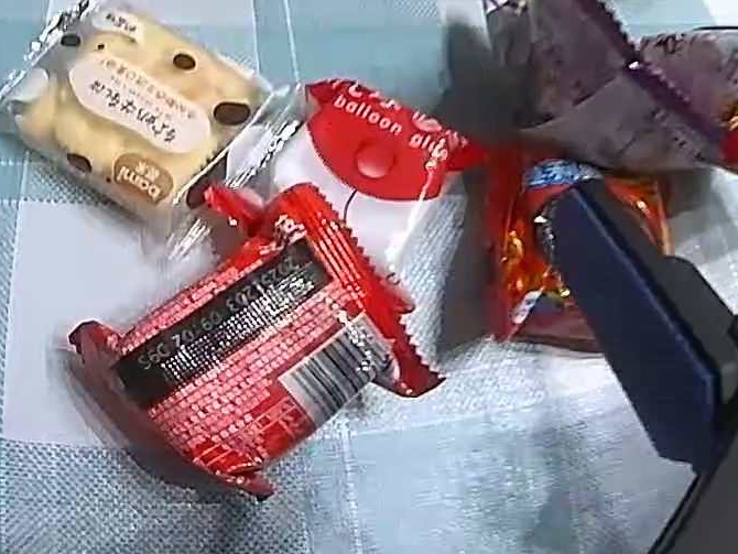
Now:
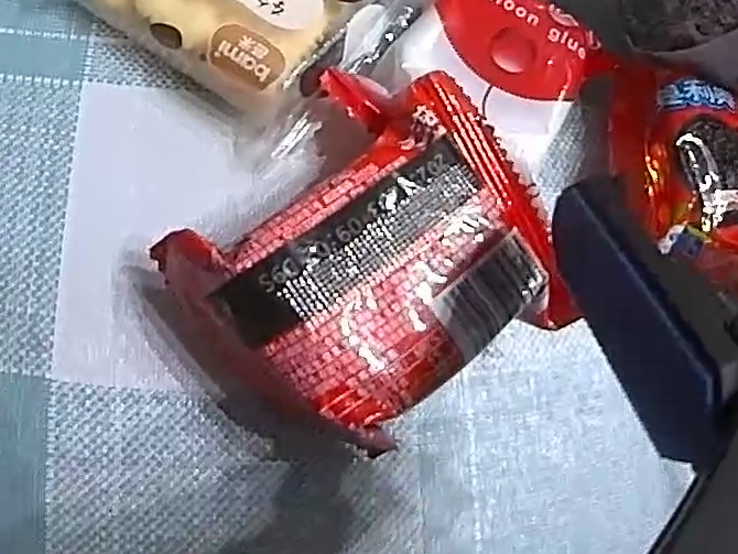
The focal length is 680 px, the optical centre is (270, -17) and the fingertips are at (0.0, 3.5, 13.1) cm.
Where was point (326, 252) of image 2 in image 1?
[192, 338]
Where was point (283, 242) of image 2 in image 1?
[158, 331]
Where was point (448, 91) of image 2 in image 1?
[311, 200]
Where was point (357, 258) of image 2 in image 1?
[218, 341]
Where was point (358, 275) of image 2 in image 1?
[218, 355]
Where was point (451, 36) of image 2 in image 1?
[319, 150]
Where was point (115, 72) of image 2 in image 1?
[45, 191]
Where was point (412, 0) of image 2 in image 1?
[297, 114]
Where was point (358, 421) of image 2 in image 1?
[223, 469]
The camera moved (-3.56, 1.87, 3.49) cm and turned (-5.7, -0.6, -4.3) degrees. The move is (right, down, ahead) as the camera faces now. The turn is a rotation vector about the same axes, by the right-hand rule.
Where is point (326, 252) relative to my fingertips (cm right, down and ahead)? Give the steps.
In image 1: (192, 338)
Lens distortion: too large to triangulate
Estimated depth: about 12.9 cm
Right of the camera: about 1.1 cm
Down from the camera: about 5.4 cm
Offset = (right, down, depth) - fingertips = (1.1, 5.4, 12.9) - (0.0, 3.5, 13.1) = (1.1, 1.9, -0.2) cm
Between the fingers? no
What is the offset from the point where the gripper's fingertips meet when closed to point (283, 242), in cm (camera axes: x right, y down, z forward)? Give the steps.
In image 1: (158, 331)
Lens distortion: too large to triangulate
Estimated depth: about 13.0 cm
Right of the camera: about 0.3 cm
Down from the camera: about 5.2 cm
Offset = (right, down, depth) - fingertips = (0.3, 5.2, 13.0) - (0.0, 3.5, 13.1) = (0.3, 1.7, -0.1) cm
Between the fingers? maybe
